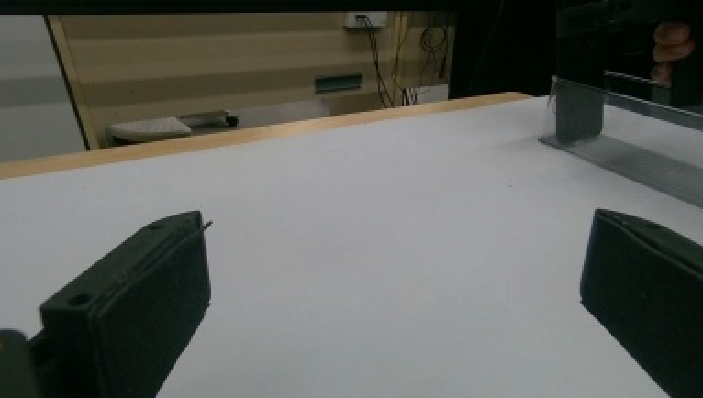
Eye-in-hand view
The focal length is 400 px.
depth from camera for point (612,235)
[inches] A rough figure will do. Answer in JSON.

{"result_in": 3}

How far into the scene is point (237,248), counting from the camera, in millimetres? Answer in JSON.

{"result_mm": 266}

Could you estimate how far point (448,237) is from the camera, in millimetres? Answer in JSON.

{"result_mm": 286}

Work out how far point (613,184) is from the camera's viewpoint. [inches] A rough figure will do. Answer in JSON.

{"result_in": 15}

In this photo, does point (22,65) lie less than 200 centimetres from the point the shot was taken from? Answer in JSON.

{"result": true}

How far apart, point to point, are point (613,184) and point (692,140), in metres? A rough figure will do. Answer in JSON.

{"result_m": 0.07}

